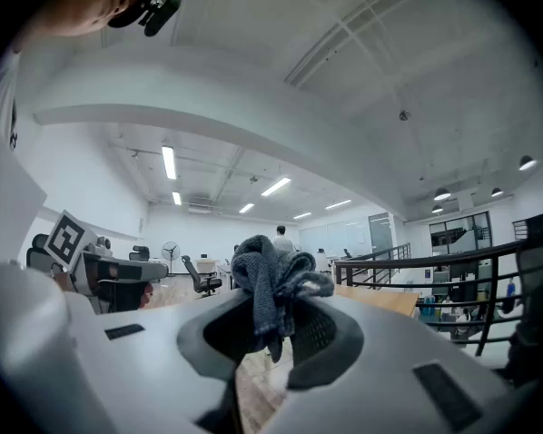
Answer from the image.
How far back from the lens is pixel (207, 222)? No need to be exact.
5.7 meters
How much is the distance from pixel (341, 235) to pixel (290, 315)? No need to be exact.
6.5 meters
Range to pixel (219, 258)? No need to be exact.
5.6 meters
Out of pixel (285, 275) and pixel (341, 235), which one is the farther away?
Pixel (341, 235)
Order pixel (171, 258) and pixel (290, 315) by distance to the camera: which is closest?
Pixel (290, 315)
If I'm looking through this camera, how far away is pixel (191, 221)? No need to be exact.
5.4 meters
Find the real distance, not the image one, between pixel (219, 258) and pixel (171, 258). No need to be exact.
2.0 meters
